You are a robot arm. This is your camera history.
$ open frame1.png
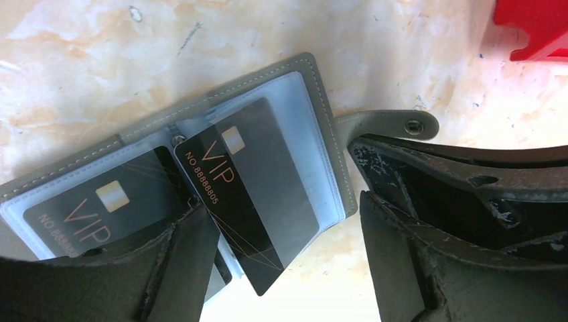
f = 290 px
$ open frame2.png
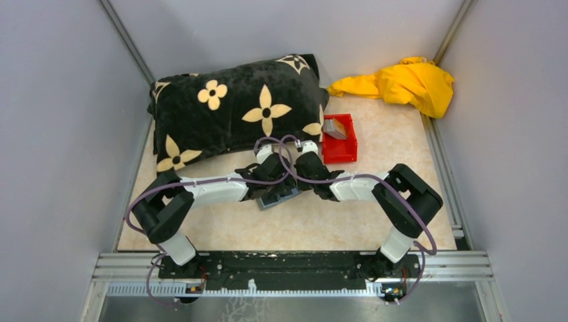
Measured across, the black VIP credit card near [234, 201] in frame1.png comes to 4.8 centimetres.
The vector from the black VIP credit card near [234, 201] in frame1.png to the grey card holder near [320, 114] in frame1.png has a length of 6.3 centimetres.
